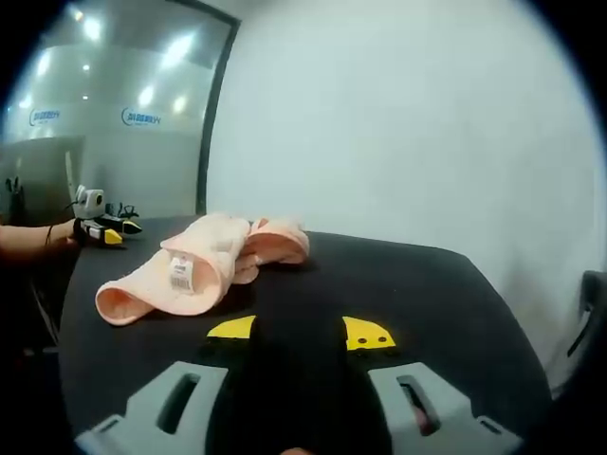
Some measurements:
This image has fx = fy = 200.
**Question:** Give me the depth of the surface at <421, 231>. Give it in cm. Roughly is fine. Don't use digits.
**Answer:** Fifty-two centimetres

**Question:** Tell me: the surface at <214, 92> or the surface at <407, 106>, which is nearer the camera?
**Answer:** The surface at <407, 106>

**Question:** Which is farther out, the surface at <208, 176> or the surface at <441, 82>?
**Answer:** The surface at <208, 176>

**Question:** Range to the surface at <139, 208>? Give it in cm. Roughly is fine. Don't use digits.
**Answer:** Eighty centimetres

**Question:** What depth does the camera see the surface at <452, 160> at? Give it in cm. Roughly is fine. Don't use digits.
**Answer:** Forty-three centimetres

**Question:** I'd like to know the distance between the surface at <421, 231> and the surface at <208, 176>. Give it in cm. Roughly is fine. Don't use digits.
**Answer:** One hundred sixteen centimetres

**Question:** Distance, the surface at <452, 160> to the surface at <214, 92>? Give it in cm. Roughly is fine. Don't use digits.
**Answer:** One hundred thirty-five centimetres

**Question:** What is the distance between the surface at <407, 106> and the surface at <139, 208>, measured point to point? Give it in cm. Roughly is fine. Don't use digits.
**Answer:** One hundred twenty-seven centimetres

